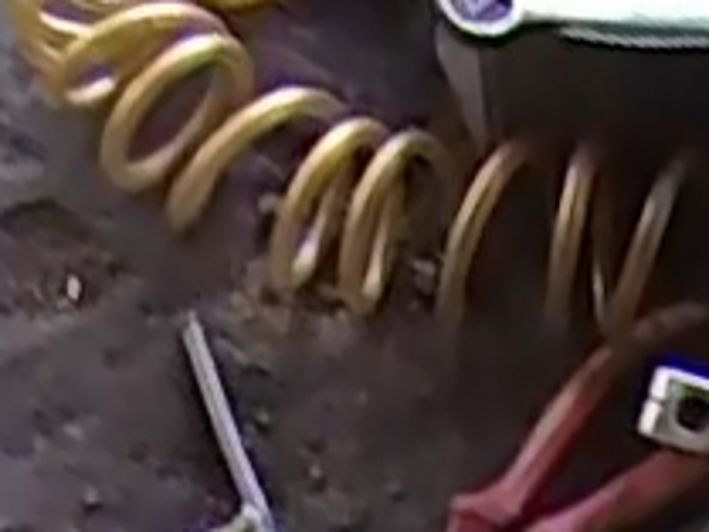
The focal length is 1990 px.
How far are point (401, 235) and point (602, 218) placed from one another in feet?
0.265

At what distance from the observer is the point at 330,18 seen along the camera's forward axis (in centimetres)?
79.1

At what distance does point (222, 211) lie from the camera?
0.784m

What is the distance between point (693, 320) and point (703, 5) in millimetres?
112

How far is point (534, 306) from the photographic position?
715 mm

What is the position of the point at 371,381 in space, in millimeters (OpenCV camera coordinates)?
(6, 42, 728)

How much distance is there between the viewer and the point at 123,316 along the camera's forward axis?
75.9cm

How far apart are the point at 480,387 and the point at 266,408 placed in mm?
77

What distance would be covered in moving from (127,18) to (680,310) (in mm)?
235

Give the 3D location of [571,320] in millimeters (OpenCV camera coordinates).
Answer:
(78, 19, 710)

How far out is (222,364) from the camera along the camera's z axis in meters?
0.736

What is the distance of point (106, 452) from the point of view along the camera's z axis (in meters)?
0.730

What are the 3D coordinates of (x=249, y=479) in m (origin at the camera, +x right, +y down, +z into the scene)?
(-0.037, 0.076, 0.713)

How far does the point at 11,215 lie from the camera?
30.89 inches

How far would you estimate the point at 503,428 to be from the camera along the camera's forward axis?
71.9 cm

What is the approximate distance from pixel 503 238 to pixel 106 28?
0.172 metres

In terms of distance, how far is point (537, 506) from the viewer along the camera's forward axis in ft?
2.159
